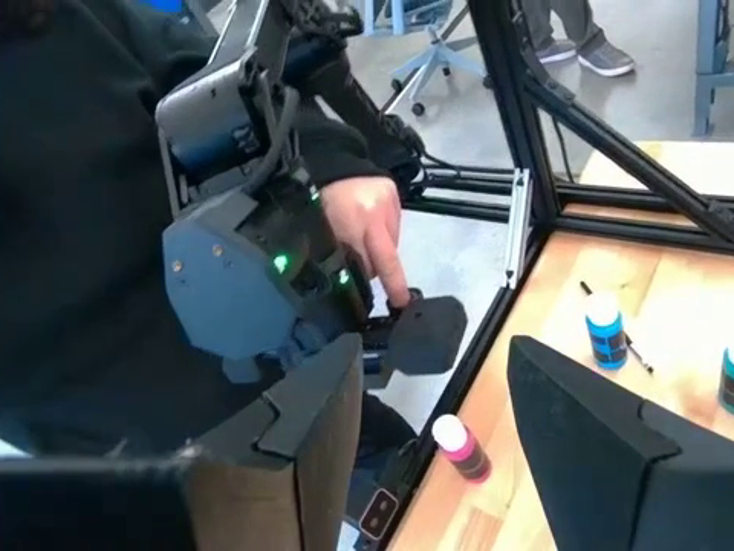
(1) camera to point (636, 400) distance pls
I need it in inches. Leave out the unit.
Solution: 2.8
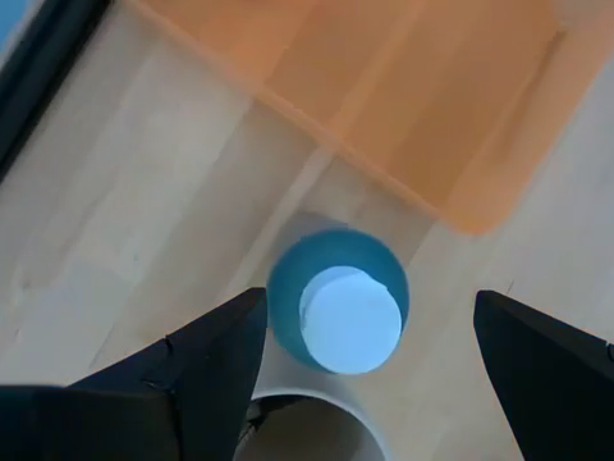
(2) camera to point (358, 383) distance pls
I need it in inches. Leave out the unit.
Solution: 11.1
